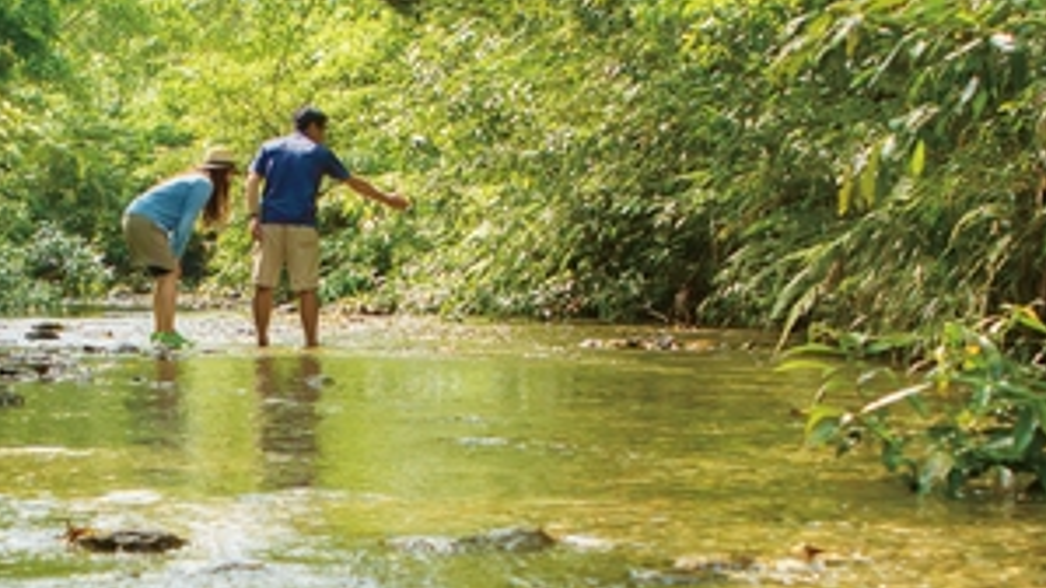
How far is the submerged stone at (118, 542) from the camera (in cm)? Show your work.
Endpoints: (65, 538), (188, 543)
True size ≈ 30.1 cm
Size in the image = sqrt((188 - 65)^2 + (543 - 538)^2) = 123 px
Focal length ≈ 1880 px
Distance = focal length * true size / size in the image = 1880 * 30.1 / 123 = 460.1 cm
